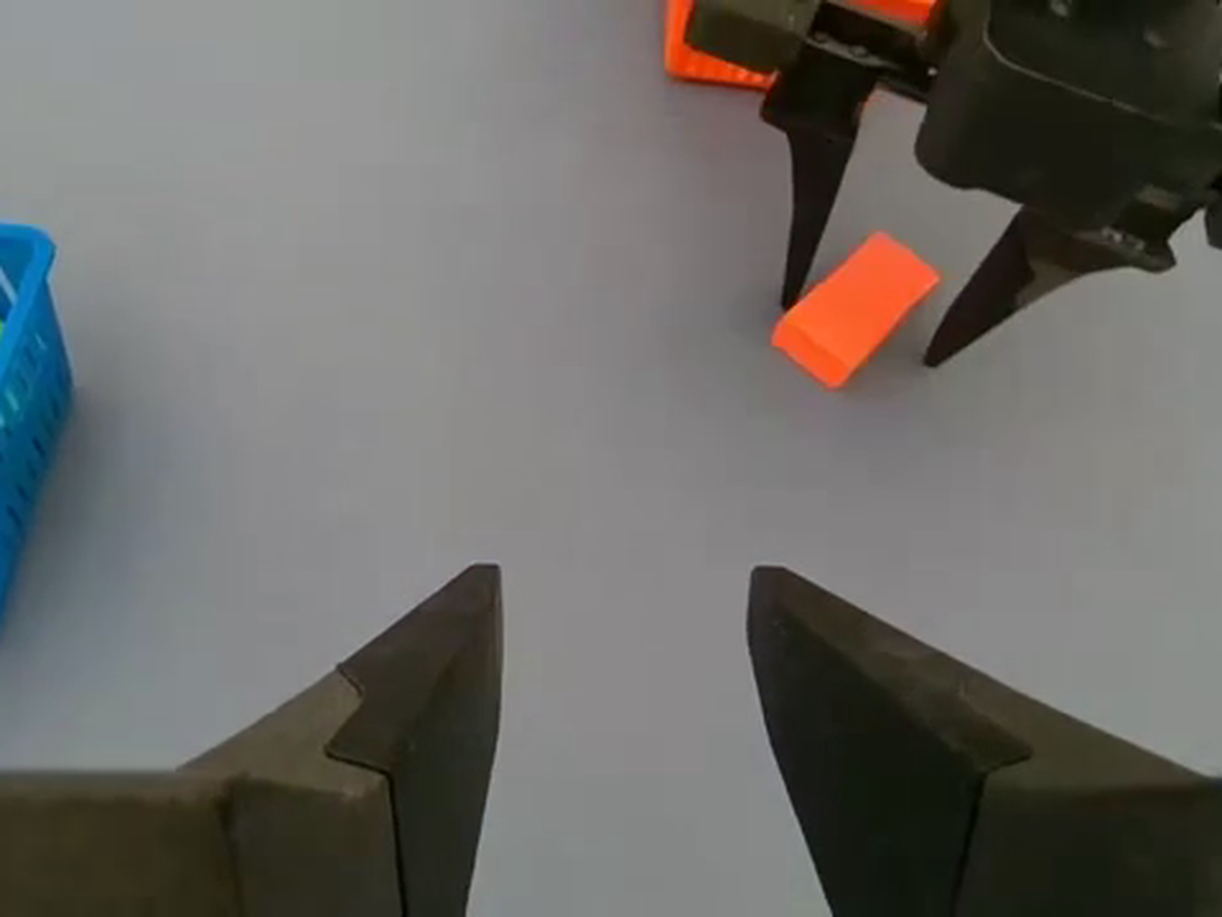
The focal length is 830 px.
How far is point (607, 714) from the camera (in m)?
0.23
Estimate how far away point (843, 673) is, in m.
0.08
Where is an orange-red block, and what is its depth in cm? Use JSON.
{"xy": [833, 329], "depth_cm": 27.9}
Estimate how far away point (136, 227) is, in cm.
28.6
